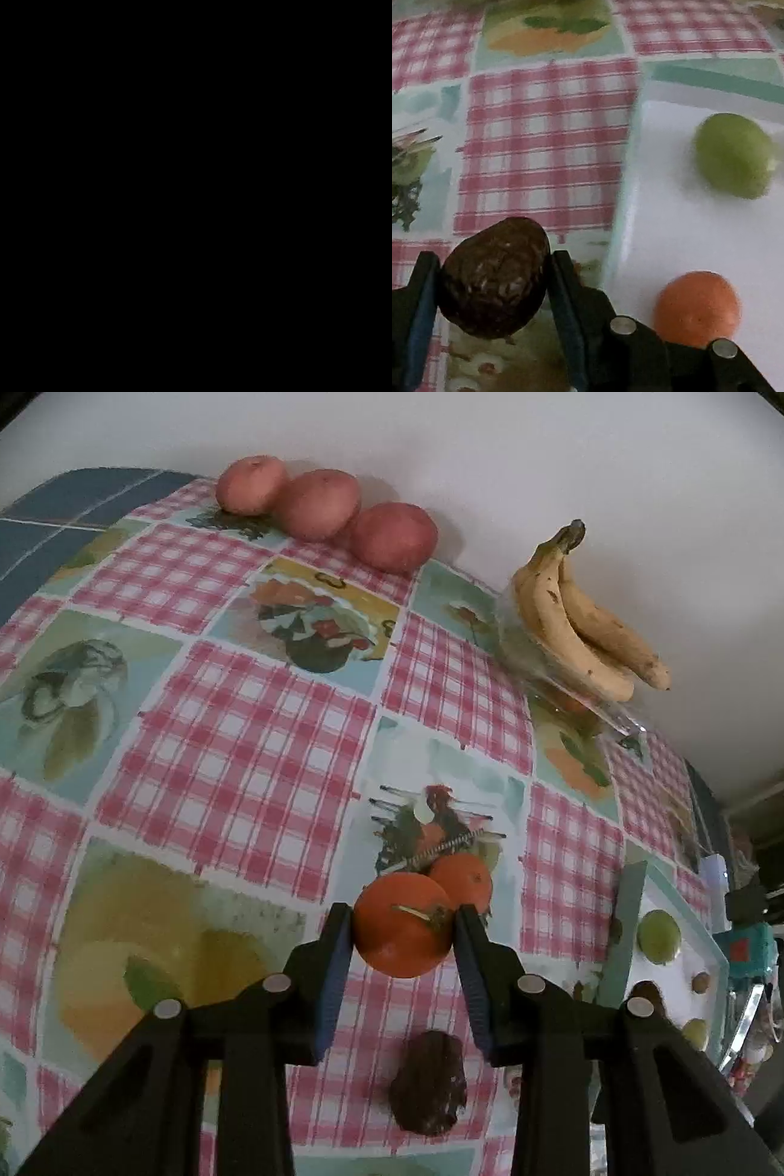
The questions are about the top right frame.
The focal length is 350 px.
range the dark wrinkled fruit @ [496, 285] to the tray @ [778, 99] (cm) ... 20
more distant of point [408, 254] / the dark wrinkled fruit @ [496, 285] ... point [408, 254]
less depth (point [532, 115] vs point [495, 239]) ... point [495, 239]
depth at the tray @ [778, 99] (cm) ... 20
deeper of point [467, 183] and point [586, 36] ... point [586, 36]
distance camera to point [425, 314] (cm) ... 9
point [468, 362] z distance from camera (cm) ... 15
